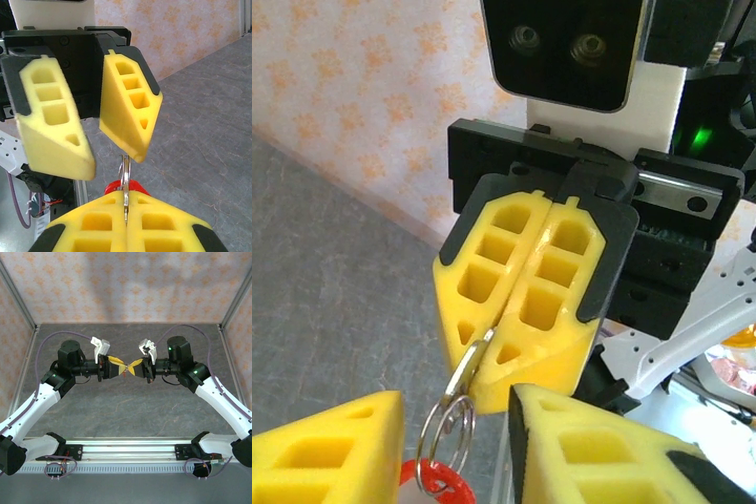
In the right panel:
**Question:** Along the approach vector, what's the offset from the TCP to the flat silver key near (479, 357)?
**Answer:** 1.6 centimeters.

